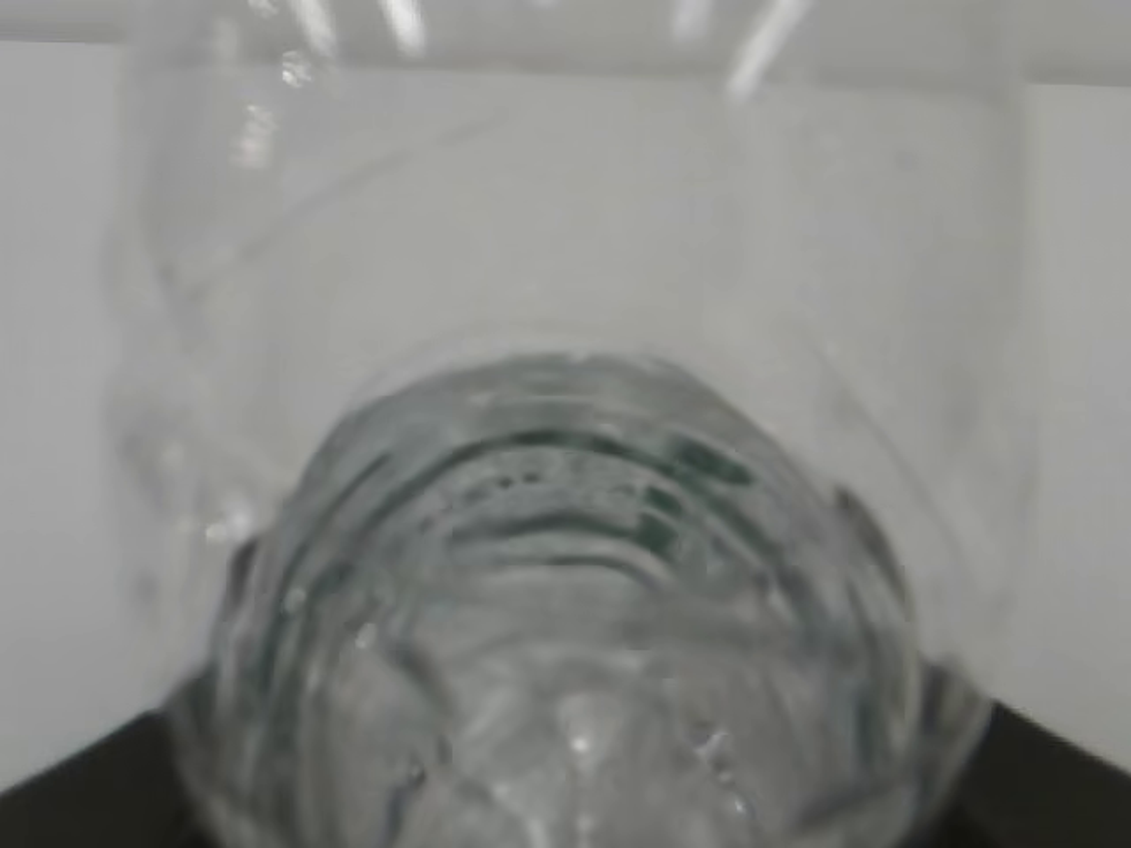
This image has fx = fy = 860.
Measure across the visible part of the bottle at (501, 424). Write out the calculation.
Real size ≈ 22.4 cm
Endpoints: (112, 424), (1034, 424)
Apparent size = 1034 − 112 = 922 px
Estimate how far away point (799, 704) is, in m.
0.095
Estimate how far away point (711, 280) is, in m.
0.263
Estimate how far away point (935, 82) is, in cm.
36.1
